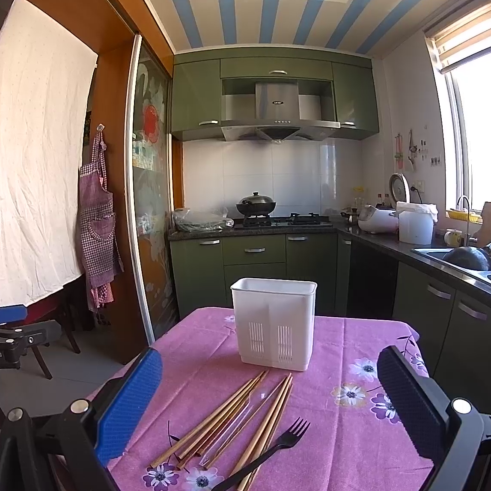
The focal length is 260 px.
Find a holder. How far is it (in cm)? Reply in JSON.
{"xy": [273, 323], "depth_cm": 44.9}
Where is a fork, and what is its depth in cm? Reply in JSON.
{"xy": [264, 455], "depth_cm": 28.7}
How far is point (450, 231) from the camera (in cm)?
115.8
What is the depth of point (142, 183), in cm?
143.9
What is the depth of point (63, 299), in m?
1.61
